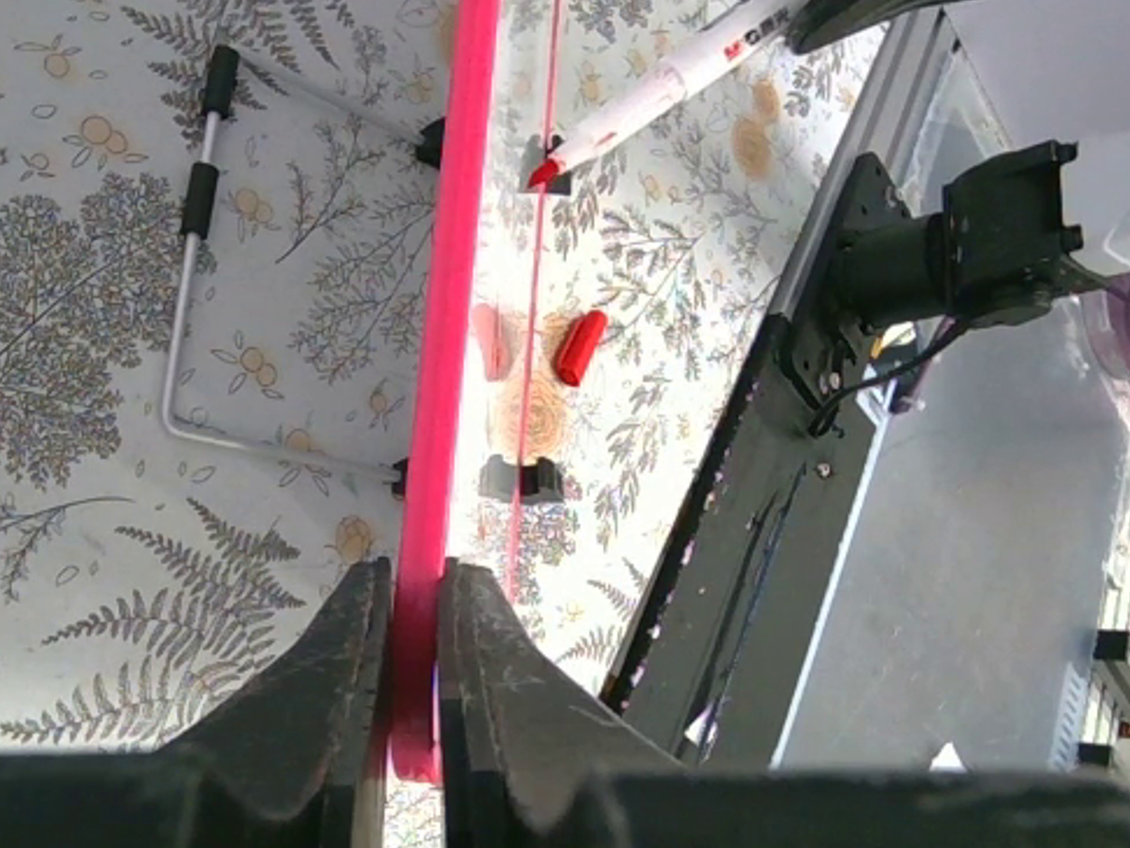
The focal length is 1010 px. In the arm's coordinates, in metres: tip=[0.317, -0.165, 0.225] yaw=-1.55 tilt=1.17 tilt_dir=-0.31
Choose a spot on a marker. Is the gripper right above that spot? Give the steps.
Marker: pixel (746, 26)
Going straight down, the gripper lands at: (20, 614)
Gap right in the image ≈ 0.063 m
Gap up in the image ≈ 0.111 m
Image right, in the arm's axes = (cos(yaw), sin(yaw)) = (cos(-1.55), sin(-1.55)) = (0.021, -1.000)
Image up, in the arm's axes = (-sin(yaw), cos(yaw)) = (1.000, 0.021)
Move = gap right · image right + gap up · image up = 0.063 · (0.021, -1.000) + 0.111 · (1.000, 0.021) = (0.112, -0.061) m
Target = tip + move = (0.317, -0.165) + (0.112, -0.061) = (0.429, -0.226) m
Length of the move = √(0.112² + (-0.061)²) = 0.128 m
Lined up (within 0.02 m)? 0.128 ≥ 0.02, so no
